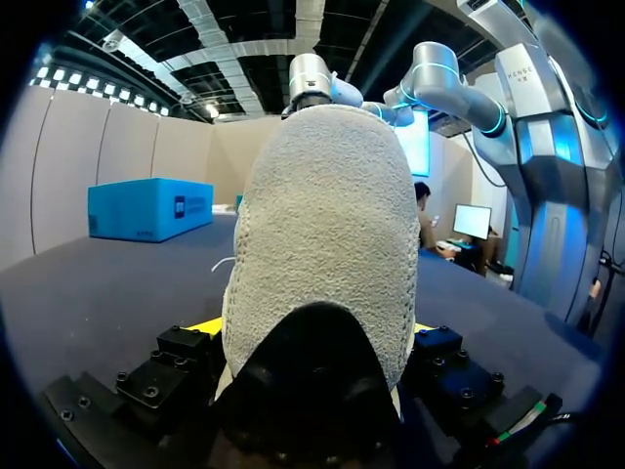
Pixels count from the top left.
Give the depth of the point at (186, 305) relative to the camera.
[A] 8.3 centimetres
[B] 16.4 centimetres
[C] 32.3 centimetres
[B] 16.4 centimetres
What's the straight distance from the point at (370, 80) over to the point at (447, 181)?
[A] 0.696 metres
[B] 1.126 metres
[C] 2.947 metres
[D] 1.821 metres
[C] 2.947 metres
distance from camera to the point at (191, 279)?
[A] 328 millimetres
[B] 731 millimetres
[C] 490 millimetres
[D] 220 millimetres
[D] 220 millimetres
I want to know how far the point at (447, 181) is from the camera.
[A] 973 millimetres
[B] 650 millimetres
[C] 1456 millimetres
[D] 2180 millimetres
[D] 2180 millimetres
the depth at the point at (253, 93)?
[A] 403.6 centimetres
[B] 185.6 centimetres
[A] 403.6 centimetres
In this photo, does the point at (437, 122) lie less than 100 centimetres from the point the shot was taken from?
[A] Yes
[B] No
[B] No
